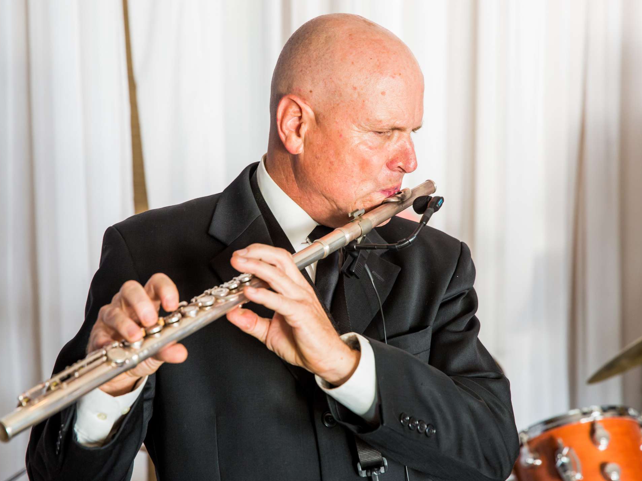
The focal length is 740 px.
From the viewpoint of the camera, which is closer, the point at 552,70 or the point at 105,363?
the point at 105,363

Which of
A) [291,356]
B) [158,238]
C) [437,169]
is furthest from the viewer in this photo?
[437,169]

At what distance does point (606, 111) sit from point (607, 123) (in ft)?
0.18

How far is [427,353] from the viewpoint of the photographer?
156 centimetres

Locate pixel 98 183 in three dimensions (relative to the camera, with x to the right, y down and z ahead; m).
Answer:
(-0.83, -0.21, 2.72)

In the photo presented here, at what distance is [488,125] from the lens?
10.5ft

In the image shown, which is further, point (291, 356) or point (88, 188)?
point (88, 188)

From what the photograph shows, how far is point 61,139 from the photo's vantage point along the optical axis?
266 centimetres

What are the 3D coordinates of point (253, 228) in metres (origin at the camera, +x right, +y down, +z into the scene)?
(-0.14, -0.02, 1.53)

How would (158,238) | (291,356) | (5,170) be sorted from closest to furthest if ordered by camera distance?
(291,356), (158,238), (5,170)

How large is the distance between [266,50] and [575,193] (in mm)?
1618

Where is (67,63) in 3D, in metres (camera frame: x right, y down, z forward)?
(-0.91, -0.64, 2.64)

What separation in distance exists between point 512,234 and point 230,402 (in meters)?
2.14

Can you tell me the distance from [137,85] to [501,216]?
5.45 feet

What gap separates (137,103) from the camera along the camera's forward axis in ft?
9.07

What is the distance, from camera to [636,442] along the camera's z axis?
2.54 meters

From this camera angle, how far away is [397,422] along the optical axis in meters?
1.27

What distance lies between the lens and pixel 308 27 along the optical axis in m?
1.55

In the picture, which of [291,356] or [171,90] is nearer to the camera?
[291,356]

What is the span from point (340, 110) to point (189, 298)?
0.49 metres

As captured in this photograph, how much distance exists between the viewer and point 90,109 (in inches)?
106

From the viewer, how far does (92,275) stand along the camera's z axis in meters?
2.77

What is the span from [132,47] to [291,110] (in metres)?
1.42
